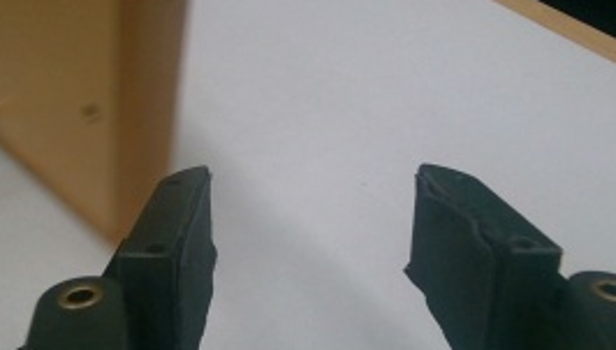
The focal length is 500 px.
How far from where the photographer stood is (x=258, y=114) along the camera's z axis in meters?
0.264

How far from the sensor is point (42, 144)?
190 mm

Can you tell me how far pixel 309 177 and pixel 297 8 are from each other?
169 millimetres

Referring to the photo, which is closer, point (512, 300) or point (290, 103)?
point (512, 300)

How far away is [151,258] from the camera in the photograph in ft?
0.228

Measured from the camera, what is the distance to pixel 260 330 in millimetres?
179

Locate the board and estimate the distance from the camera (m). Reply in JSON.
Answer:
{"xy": [45, 66], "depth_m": 0.164}

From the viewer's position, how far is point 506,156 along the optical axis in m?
0.277

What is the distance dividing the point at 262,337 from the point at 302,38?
0.209 meters

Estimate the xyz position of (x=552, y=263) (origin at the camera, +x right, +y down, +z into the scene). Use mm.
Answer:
(34, 12, 73)

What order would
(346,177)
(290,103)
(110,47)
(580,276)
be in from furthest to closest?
(290,103)
(346,177)
(110,47)
(580,276)

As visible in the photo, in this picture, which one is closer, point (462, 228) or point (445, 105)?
point (462, 228)

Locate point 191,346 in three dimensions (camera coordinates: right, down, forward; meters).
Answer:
(-0.018, 0.027, 0.077)

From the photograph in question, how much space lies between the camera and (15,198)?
0.198m

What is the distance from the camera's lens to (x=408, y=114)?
0.288 meters

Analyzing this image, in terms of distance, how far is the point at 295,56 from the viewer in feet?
1.017

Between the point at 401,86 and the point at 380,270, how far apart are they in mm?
137
